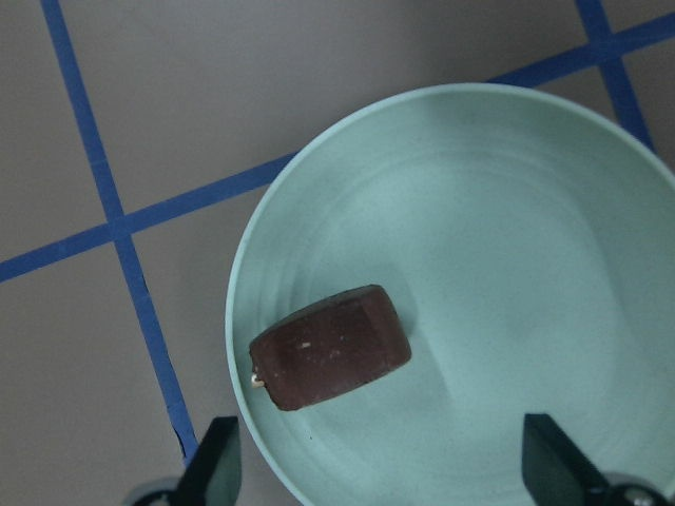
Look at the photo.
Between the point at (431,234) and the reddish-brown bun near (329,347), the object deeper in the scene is the point at (431,234).
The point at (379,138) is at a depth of 21.1 cm.
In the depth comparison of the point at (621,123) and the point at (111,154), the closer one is the point at (621,123).
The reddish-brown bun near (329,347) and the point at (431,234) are 7.2 cm apart.
